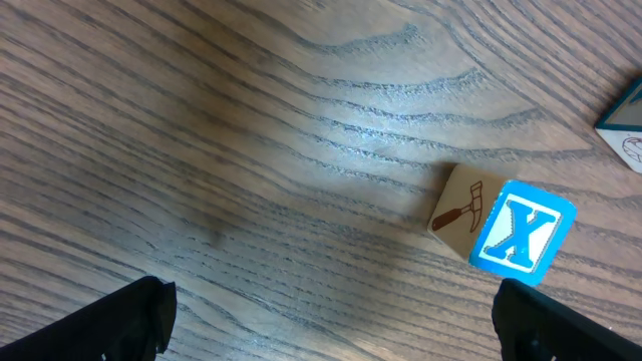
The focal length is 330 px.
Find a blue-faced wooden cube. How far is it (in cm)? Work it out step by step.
Position in the image: (500, 220)
Edge pixels: (483, 268), (517, 180)
Size in pixels = √((517 − 483)² + (268 − 180)²) = 94 px
Real size ≈ 3.1 cm
Distance from the camera = focal length × real size / size in pixels = 330 × 3.1 / 94 = 10.9 cm
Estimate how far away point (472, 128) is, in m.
0.129
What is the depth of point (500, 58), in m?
0.125
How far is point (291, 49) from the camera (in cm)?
11.4
